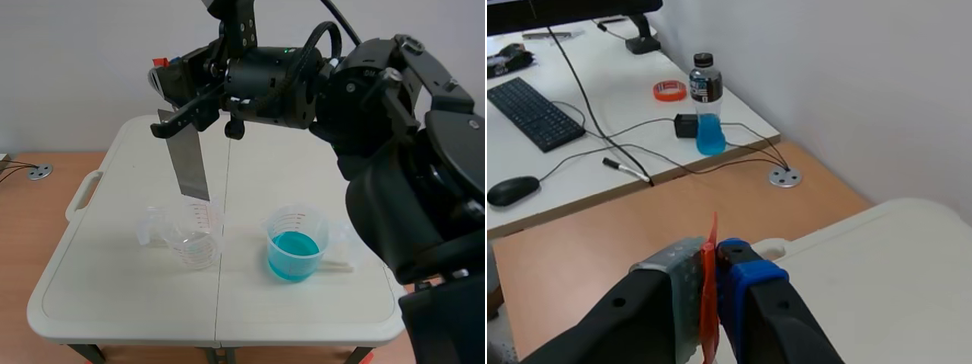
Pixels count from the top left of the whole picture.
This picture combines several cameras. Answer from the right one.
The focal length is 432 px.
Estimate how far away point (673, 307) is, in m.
0.105
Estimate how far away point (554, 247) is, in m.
0.816
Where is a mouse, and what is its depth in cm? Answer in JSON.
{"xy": [513, 191], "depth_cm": 89.1}
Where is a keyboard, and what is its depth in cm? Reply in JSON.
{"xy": [535, 112], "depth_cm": 112.7}
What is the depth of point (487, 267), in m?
1.115
